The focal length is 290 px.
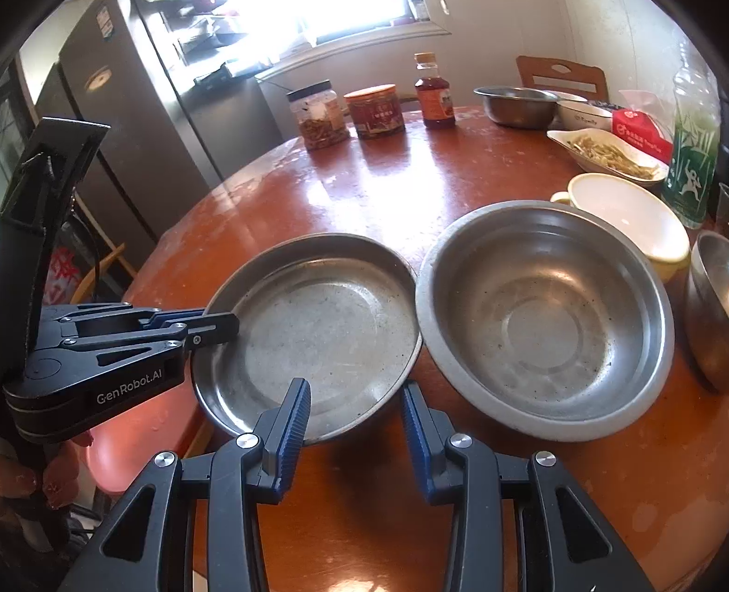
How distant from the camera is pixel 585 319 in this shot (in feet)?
0.440

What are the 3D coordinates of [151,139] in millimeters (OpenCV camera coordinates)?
(-721, -554, 669)

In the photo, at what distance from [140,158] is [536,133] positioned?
3.920 ft

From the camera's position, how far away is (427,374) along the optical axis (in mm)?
156

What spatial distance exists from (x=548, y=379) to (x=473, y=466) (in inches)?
3.75

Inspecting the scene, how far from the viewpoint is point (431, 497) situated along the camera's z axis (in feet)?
0.205

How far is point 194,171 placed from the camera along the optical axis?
0.777 metres

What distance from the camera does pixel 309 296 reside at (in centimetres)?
18.4

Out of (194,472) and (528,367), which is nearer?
(194,472)

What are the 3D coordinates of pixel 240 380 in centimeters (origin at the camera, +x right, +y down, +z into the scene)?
(-7.4, 5.0, 15.4)

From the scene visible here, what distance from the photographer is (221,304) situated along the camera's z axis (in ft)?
0.574

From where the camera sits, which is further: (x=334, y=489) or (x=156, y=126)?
(x=156, y=126)

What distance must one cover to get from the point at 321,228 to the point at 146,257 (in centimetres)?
136.8

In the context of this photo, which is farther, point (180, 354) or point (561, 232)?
point (561, 232)

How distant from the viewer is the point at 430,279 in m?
0.144

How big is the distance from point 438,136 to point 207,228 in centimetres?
41.4

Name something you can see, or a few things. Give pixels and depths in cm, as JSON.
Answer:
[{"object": "table", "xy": [363, 189], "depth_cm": 33.3}, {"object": "steel bowl", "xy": [544, 319], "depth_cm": 14.8}]

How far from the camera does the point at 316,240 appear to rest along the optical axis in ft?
0.618
